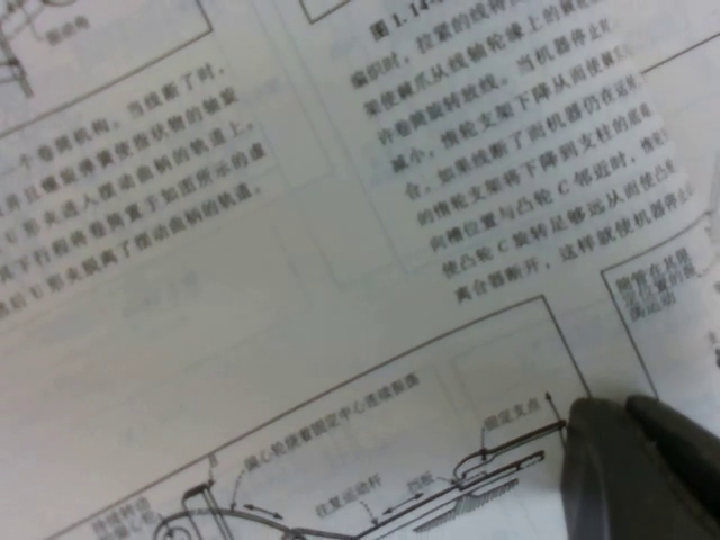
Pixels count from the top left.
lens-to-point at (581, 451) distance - 4 in
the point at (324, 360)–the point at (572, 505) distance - 2 in
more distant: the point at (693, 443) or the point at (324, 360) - The point at (324, 360)
